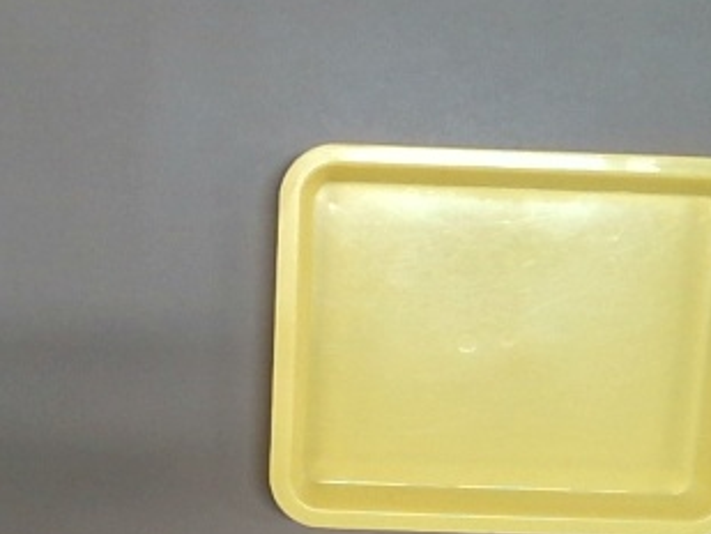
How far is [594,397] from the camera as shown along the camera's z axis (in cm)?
65.5

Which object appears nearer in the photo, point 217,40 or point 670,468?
point 217,40

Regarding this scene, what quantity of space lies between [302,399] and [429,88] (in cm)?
23.1

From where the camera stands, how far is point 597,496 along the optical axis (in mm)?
655

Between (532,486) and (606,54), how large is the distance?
0.307m

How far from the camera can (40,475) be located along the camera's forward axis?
2.037ft

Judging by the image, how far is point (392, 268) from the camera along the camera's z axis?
636mm

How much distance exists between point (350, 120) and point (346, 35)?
57 millimetres

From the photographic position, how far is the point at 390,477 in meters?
0.645

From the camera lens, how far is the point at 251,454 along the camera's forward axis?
0.634m

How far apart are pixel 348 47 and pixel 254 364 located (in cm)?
22.8

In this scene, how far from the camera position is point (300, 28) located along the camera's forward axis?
24.36 inches

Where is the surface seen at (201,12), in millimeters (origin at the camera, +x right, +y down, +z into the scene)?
(-106, -172, 612)

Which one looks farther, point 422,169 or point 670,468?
point 670,468

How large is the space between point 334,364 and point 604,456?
0.682 ft

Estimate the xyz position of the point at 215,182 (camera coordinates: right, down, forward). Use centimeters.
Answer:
(-9.8, -5.8, 62.0)

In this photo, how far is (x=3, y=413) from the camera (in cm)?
61.6

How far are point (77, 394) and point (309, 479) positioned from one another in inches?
7.04

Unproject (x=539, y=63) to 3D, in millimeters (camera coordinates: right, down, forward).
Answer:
(123, -137, 635)

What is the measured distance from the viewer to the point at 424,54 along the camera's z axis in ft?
2.059

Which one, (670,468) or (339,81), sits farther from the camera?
(670,468)
